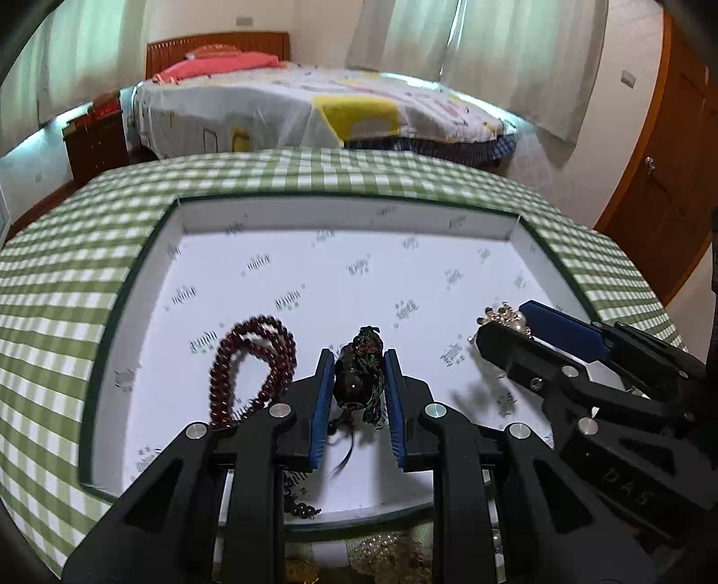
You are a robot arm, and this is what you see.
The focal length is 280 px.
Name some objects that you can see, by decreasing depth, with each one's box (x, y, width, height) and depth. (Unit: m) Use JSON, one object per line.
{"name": "bed", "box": [133, 32, 383, 136], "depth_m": 0.390}
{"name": "dark red bead bracelet", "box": [210, 316, 87, 113], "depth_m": 0.140}

